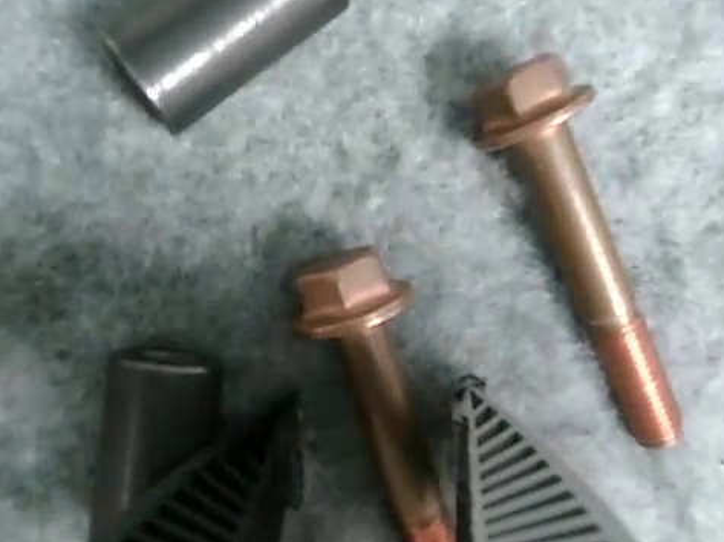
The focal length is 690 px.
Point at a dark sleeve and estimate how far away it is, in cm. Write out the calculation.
Pixel: (158, 408)
Opposite edges: (99, 438), (198, 450)
Size in pixels = √((198 - 99)² + (450 - 438)²) = 100 px
True size ≈ 1.5 cm
Distance from the camera = focal length × true size / size in pixels = 690 × 1.5 / 100 = 10.3 cm
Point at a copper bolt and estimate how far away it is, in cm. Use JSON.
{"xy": [348, 293], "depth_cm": 10.5}
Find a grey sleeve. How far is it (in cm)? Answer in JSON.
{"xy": [227, 32], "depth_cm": 9.8}
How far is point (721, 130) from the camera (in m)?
0.131
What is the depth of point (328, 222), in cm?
11.8
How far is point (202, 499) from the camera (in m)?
0.101
